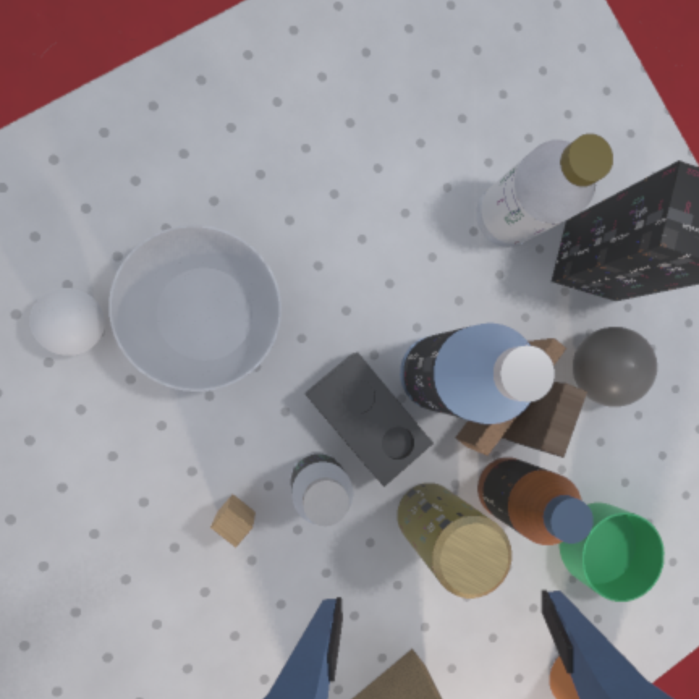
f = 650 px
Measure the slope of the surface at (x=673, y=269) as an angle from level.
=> ~90 deg
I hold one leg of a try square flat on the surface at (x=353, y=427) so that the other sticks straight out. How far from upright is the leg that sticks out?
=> ~0 deg
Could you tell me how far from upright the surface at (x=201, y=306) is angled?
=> ~90 deg
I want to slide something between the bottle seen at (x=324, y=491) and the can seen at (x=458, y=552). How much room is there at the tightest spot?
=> ~0.049 m
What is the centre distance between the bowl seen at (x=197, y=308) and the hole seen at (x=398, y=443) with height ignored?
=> ~0.179 m
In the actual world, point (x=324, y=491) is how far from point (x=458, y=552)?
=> ~0.095 m
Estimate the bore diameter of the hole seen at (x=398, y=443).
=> ~0.026 m
